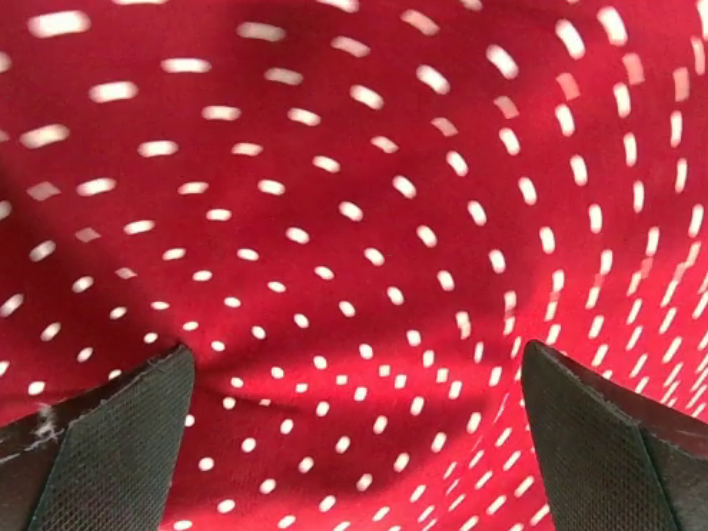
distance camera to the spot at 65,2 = 10 centimetres
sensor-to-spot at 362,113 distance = 12 centimetres
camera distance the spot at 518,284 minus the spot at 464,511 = -5 centimetres
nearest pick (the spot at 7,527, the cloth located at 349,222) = the spot at 7,527
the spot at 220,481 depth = 16 centimetres
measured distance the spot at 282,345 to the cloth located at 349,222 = 4 centimetres
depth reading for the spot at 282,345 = 15 centimetres
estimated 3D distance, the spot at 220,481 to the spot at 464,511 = 10 centimetres
